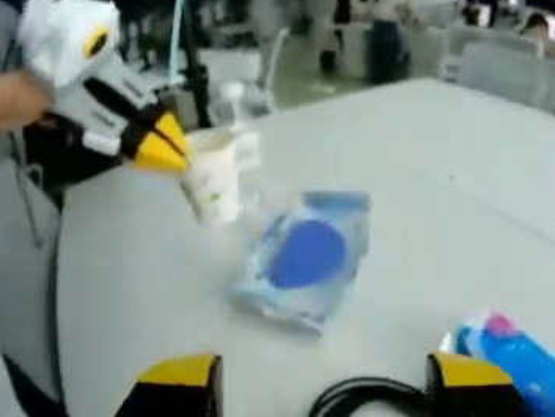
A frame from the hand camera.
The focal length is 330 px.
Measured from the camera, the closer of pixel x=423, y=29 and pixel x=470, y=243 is pixel x=470, y=243.
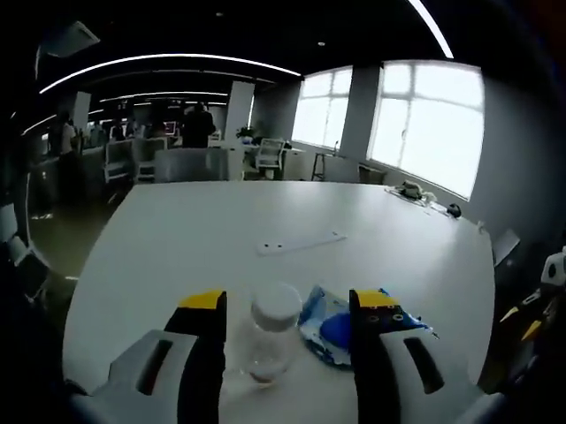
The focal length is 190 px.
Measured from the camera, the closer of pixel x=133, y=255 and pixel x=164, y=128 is pixel x=133, y=255.
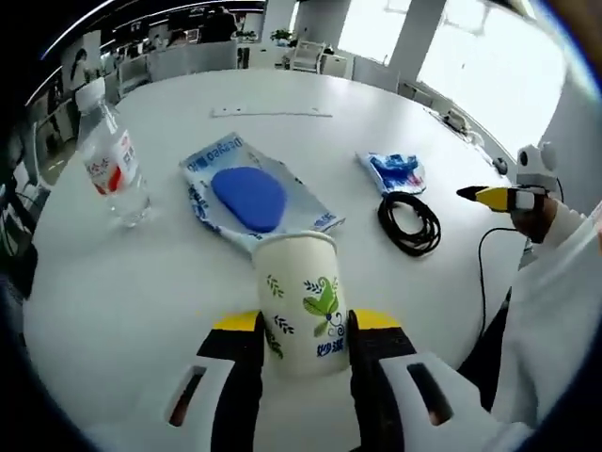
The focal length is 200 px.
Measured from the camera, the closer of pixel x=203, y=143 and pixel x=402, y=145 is pixel x=203, y=143.
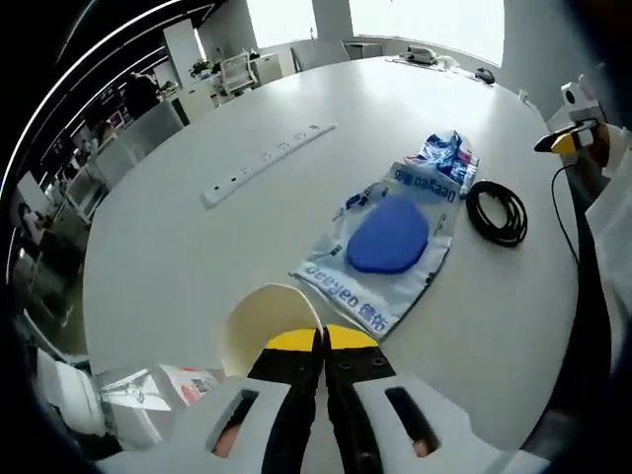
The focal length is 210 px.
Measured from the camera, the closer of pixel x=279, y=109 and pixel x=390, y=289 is pixel x=390, y=289.
